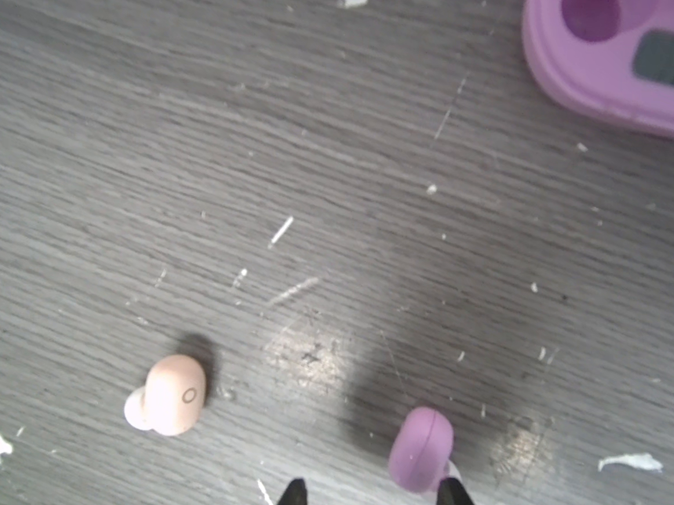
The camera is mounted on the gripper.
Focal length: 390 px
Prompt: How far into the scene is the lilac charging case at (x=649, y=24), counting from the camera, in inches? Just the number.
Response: 2.9

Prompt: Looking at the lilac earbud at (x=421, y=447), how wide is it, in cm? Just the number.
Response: 1.5

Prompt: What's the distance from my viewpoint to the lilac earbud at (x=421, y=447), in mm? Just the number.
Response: 98

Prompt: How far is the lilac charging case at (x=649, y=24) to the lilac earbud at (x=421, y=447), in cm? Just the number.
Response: 9.7

